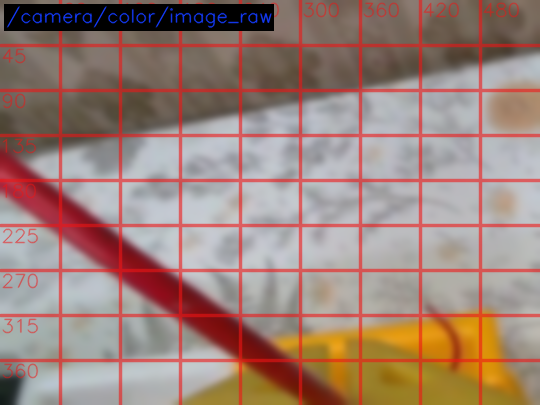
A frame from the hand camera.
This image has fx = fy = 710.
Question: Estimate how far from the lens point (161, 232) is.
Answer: 50.7 cm from the camera.

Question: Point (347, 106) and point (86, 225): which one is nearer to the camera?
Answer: Looks like point (86, 225).

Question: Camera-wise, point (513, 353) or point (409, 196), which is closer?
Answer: point (513, 353)

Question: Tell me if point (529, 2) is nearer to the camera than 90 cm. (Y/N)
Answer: Y

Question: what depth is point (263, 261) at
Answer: Depth: 45.8 cm.

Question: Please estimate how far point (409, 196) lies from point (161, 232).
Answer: Around 17.7 cm.

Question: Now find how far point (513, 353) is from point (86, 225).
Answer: The distance is about 34.3 cm.

